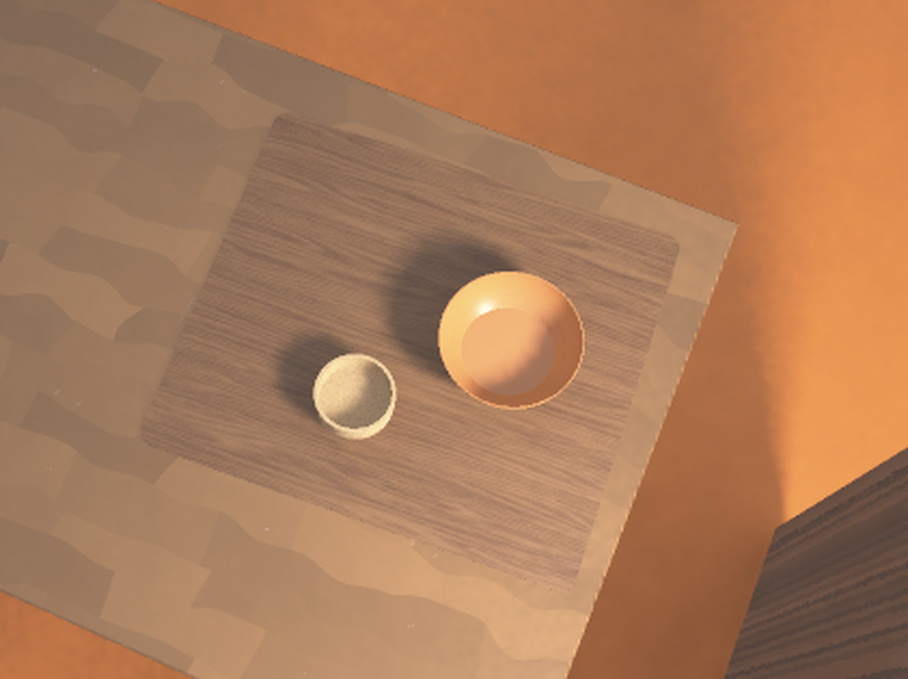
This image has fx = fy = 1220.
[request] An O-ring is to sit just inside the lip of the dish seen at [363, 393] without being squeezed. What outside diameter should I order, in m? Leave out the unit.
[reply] 0.071
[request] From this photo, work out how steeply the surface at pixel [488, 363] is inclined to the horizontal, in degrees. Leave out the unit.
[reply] 0
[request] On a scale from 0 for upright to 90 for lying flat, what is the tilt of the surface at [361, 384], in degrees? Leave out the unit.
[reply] 90
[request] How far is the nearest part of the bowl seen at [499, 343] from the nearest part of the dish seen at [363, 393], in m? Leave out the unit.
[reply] 0.050
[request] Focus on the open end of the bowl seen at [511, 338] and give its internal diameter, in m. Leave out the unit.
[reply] 0.136
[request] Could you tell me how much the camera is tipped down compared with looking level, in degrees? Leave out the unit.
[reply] 69
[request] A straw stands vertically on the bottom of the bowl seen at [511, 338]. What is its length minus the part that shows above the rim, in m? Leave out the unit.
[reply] 0.034
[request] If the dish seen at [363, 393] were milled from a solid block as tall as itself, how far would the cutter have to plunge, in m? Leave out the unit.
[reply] 0.022
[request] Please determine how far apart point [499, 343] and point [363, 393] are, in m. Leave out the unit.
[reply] 0.142
